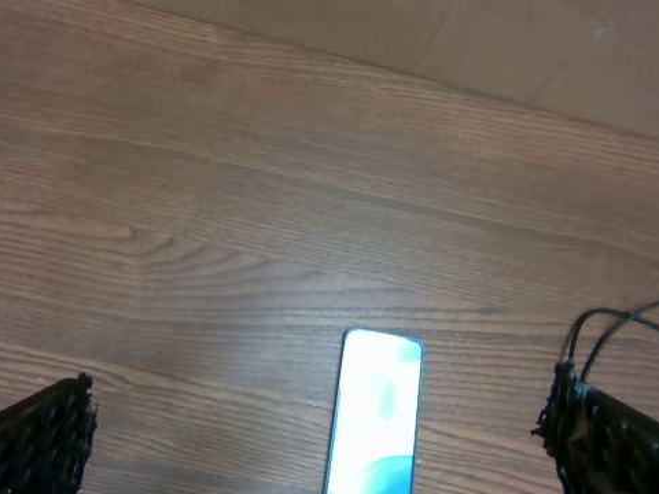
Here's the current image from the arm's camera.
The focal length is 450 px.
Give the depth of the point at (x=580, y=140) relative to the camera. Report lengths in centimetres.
54.8cm
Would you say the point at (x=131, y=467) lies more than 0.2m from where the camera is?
yes
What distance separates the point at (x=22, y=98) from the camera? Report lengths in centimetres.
42.8cm
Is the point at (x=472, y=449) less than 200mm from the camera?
no
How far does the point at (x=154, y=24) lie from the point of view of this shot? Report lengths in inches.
19.0in
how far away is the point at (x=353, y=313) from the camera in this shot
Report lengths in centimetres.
43.0cm
